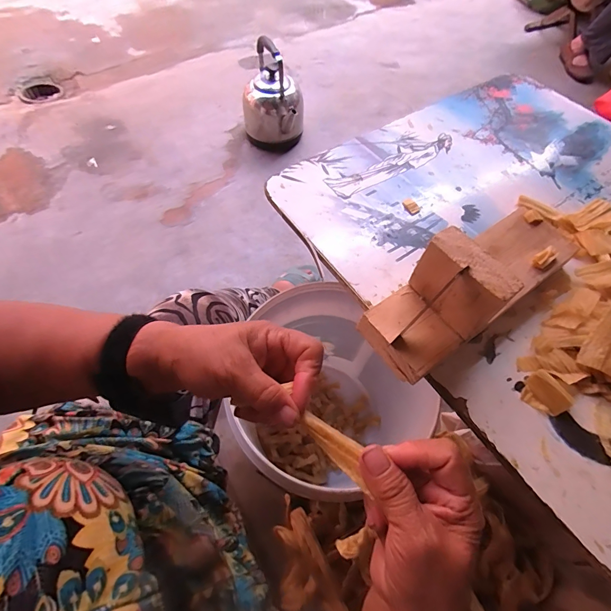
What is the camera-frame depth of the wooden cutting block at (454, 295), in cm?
36.7
